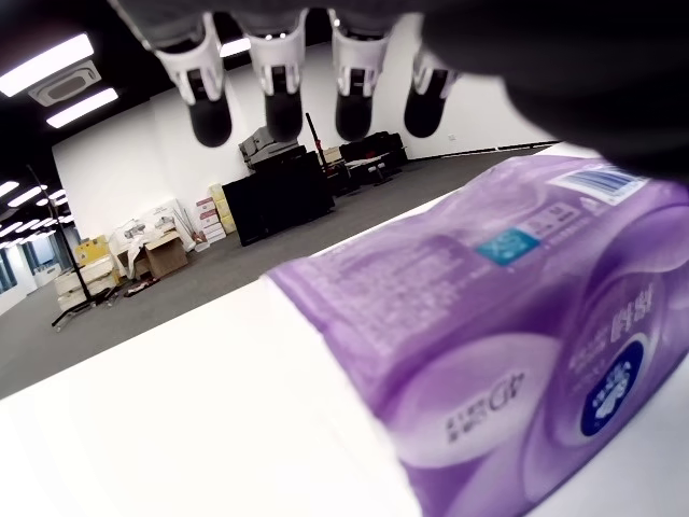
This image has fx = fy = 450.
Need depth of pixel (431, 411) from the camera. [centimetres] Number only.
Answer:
6.2
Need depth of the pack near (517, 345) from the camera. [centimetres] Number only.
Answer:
6.5
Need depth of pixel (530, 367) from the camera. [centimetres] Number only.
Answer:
6.6
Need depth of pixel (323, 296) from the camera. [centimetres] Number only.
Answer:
9.2
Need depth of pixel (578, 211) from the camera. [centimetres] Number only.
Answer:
8.1
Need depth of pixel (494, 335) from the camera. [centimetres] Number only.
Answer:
6.5
